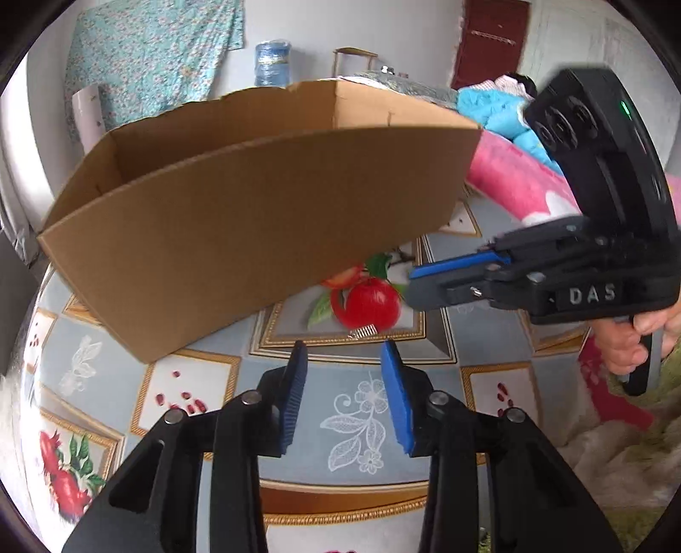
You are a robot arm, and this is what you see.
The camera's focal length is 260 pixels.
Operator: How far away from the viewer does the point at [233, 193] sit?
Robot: 0.104 m
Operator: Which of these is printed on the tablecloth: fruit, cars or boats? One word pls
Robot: Fruit
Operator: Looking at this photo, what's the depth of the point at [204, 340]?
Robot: 0.160 m
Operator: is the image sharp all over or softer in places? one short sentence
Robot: It's a bit soft, especially in the background.
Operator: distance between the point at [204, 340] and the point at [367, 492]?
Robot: 0.140 m
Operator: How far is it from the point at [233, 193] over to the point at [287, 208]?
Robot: 0.032 m
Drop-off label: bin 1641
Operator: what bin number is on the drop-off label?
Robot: Bin 1641
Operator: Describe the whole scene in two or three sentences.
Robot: An open cardboard box sits on a table covered with a grey, fruit-patterned cloth. A hand at the right holds a black gripper marked DAS, and two more black jaws with blue pads reach in from the bottom. Behind the table there's a patterned cloth on a pale wall, a blue water bottle, a dark red door and some bright bedding.
